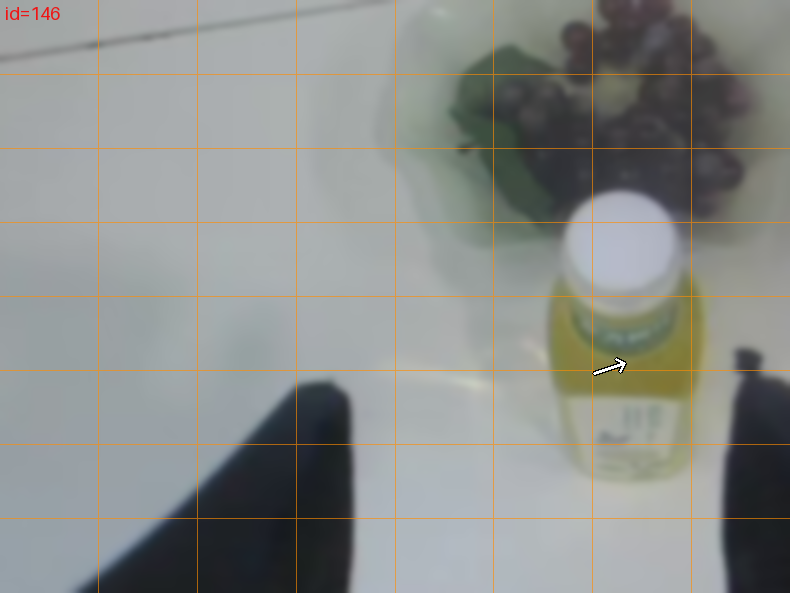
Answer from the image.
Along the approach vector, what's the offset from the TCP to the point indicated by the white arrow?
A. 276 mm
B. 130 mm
A. 276 mm

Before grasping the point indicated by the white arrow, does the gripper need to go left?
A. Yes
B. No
B. No

